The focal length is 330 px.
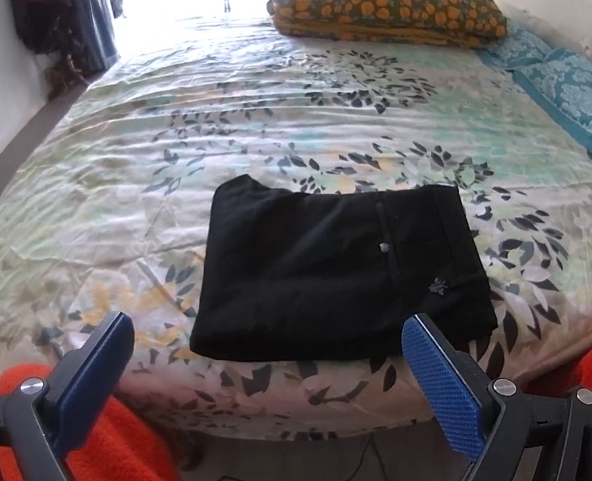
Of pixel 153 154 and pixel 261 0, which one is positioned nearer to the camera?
pixel 153 154

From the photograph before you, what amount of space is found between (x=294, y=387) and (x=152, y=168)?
0.439 metres

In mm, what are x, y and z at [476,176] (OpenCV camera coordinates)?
(324, -107, 526)

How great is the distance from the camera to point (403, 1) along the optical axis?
2.955 ft

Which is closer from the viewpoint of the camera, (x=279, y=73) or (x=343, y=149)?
(x=343, y=149)

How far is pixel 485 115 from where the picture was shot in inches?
27.45

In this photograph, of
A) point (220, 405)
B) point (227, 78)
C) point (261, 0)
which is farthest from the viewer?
point (261, 0)

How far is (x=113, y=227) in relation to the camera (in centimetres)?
44.0

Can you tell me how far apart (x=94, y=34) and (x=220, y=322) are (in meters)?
2.689

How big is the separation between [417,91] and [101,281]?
83.1 centimetres

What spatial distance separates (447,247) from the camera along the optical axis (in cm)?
35.0

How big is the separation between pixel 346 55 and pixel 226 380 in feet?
3.219

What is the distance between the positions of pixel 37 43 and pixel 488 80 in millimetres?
2698

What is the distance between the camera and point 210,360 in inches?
12.22

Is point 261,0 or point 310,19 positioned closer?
point 310,19

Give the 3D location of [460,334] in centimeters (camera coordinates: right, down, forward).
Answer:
(17.4, 10.0, 31.1)

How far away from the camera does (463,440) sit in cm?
8.2

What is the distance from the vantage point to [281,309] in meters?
0.319

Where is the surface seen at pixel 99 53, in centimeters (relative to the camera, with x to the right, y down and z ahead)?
(-153.1, -146.9, 199.0)

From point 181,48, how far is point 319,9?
520 mm

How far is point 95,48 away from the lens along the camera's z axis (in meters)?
1.928

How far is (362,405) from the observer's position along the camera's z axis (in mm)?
307

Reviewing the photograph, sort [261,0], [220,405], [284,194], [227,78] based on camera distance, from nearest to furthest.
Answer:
[220,405]
[284,194]
[227,78]
[261,0]
